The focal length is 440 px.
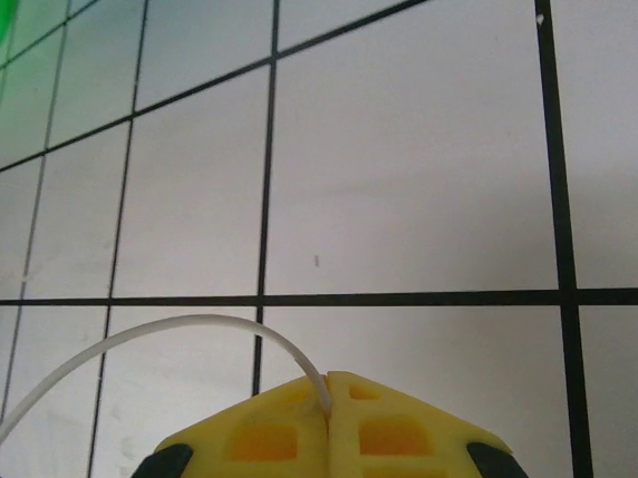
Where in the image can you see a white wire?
(161, 325)

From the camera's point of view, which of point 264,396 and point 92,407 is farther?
point 92,407

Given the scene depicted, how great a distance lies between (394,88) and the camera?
0.147 meters

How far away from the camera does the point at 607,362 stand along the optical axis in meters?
0.101

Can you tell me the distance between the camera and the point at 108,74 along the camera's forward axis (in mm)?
261

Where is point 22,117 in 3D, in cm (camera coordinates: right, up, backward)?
(-22.3, 9.1, -32.6)

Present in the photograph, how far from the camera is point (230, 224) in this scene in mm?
179

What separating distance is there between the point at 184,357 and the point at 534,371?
13.1 centimetres

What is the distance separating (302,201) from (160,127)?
0.104 m

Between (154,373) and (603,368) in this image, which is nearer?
(603,368)

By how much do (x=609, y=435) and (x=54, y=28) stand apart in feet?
1.309

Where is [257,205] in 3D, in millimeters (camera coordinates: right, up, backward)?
(-24, 13, -172)

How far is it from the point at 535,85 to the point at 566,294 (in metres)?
0.058

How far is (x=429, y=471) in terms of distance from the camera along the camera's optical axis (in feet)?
0.191

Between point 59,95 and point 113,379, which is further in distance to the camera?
point 59,95

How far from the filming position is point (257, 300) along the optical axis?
16.3cm

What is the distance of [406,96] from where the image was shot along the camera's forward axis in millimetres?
143

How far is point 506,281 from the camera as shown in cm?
11.6
